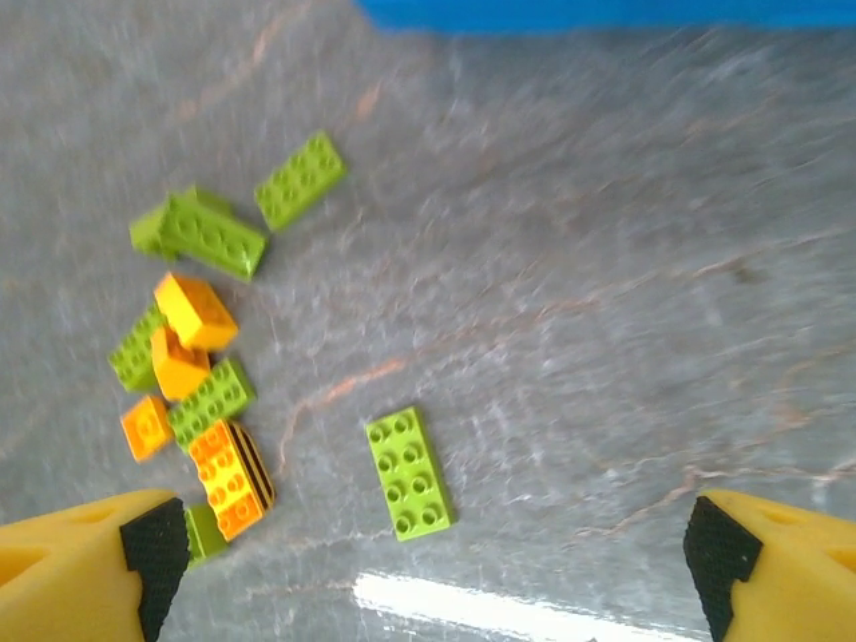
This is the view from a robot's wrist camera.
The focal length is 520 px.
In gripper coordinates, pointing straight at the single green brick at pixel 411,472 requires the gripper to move down.
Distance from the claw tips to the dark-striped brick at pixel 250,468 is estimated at 25.5 centimetres.
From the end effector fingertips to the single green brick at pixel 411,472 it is 18.8 centimetres.
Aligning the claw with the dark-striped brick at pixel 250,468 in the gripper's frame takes 11.1 centimetres to the left and 14.8 centimetres down.
